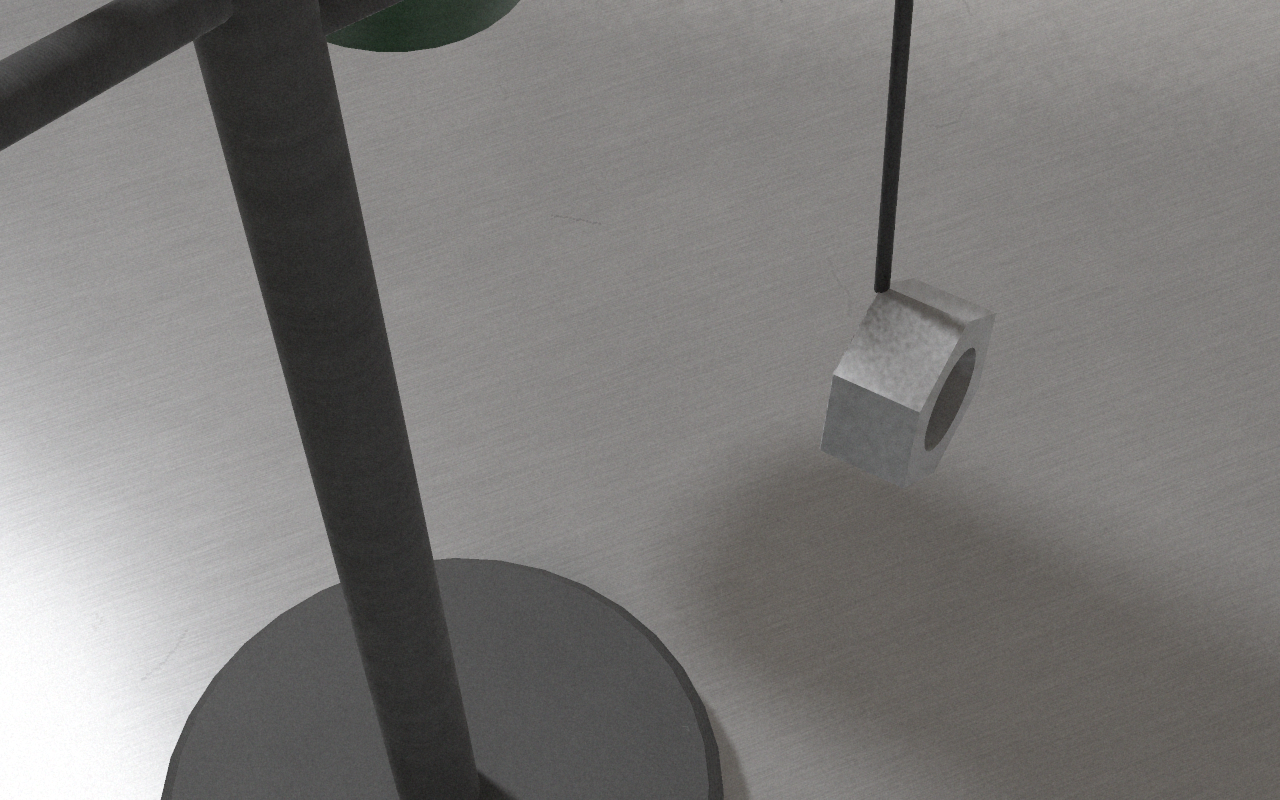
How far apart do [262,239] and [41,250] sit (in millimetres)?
281

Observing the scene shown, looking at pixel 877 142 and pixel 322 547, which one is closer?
pixel 322 547

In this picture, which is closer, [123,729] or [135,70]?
[135,70]

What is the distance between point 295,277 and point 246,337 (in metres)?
0.242

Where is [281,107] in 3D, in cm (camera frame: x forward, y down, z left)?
(29.0, -3.8, 4.6)

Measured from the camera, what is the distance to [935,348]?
0.388m

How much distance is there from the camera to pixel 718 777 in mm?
465

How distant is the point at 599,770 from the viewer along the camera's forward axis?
1.525ft

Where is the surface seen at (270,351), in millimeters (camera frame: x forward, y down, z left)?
(552, -12, 91)

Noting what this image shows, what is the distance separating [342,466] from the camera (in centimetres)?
35.5

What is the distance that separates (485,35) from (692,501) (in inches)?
6.49

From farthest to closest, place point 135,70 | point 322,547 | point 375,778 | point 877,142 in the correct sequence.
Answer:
point 877,142 > point 322,547 > point 375,778 > point 135,70

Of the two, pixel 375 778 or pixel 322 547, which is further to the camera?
pixel 322 547

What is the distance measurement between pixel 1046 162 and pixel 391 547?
0.872 ft

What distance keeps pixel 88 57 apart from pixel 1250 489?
0.337 meters

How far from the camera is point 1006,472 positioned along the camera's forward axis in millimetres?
523

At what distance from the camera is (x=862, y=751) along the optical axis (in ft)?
1.577

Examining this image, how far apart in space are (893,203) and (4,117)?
0.562 ft

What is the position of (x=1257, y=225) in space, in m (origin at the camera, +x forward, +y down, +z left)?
(0.564, -0.044, -0.156)

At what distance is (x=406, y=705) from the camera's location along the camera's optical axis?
0.417 m

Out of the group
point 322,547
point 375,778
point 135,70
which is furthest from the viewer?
point 322,547

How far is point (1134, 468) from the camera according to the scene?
20.55 inches

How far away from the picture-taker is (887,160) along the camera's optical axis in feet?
1.202
